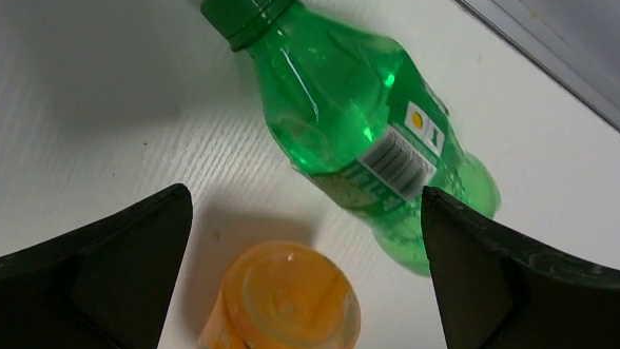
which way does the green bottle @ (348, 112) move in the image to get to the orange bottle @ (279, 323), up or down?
Down
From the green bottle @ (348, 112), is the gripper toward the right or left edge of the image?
Left
